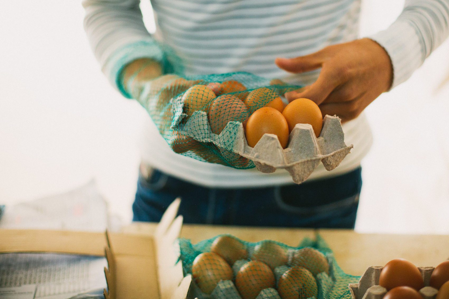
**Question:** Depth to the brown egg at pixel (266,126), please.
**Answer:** 582 mm.

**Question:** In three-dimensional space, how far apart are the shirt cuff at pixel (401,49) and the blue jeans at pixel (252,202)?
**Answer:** 299 mm.

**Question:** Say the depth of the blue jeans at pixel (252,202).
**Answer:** 816 mm.

